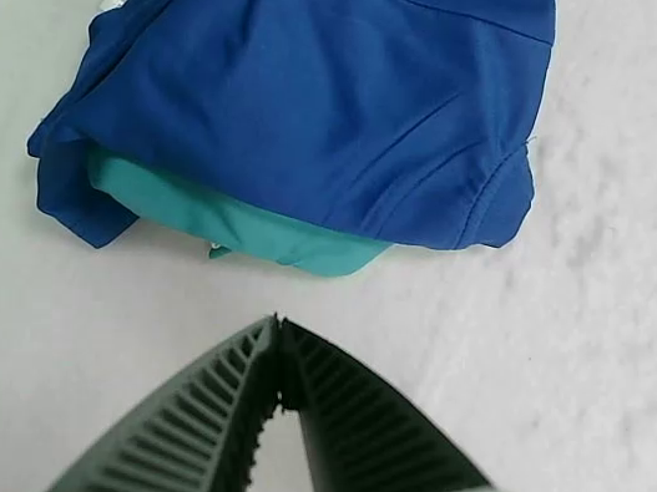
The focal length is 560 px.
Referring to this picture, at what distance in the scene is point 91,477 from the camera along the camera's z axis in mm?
80

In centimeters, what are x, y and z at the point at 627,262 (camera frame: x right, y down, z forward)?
(14.1, 0.8, 27.2)

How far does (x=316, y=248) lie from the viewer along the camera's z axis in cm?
28.0

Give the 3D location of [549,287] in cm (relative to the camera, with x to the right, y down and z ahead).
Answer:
(10.7, 2.0, 27.7)

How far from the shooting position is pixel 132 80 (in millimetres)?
246

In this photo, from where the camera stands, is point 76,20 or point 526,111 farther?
point 76,20

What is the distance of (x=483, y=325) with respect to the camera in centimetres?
28.1

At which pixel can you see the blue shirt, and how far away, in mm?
(324,80), 257 mm

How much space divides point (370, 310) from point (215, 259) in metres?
0.09

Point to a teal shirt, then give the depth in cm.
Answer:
[251,231], 27.2 cm

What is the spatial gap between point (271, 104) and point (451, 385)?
161 millimetres

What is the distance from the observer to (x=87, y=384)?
12.60 inches

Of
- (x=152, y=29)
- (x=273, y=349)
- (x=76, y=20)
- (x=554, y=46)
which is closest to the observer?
(x=273, y=349)

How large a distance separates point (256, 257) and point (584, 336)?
169 mm

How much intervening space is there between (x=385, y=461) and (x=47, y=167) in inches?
9.83

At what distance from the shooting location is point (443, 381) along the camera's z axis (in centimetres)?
28.2

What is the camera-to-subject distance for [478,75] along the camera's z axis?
0.26 m

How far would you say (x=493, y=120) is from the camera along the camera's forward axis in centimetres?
25.6

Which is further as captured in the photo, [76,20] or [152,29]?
[76,20]
